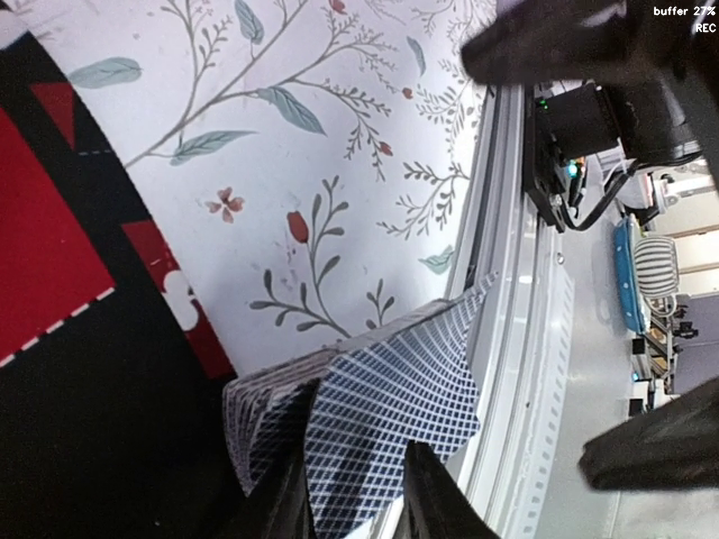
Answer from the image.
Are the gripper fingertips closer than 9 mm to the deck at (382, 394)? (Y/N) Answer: N.
